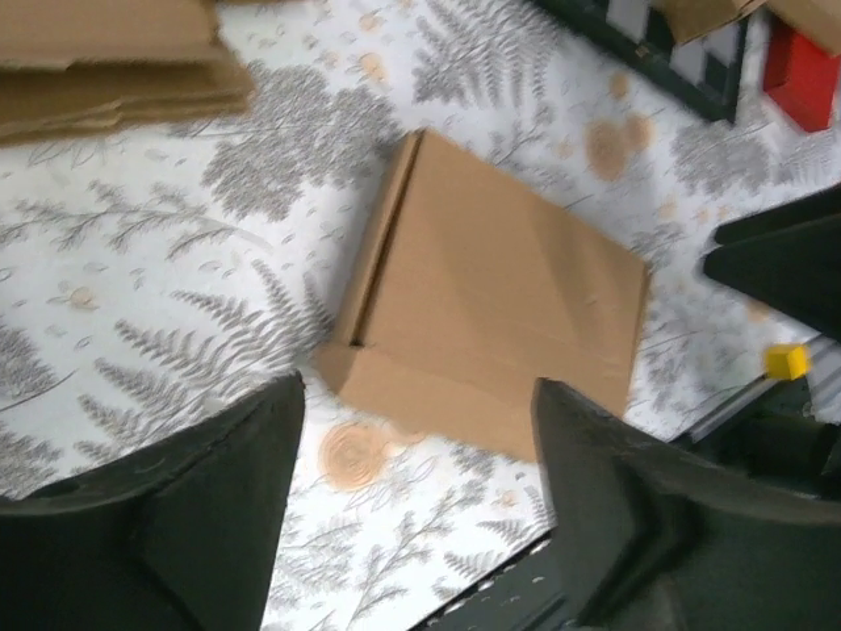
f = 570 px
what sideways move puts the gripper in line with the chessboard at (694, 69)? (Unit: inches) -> 8.6 to the right
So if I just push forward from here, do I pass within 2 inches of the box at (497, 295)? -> no
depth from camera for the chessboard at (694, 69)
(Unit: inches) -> 17.6
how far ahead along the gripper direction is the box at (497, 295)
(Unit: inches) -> 5.5
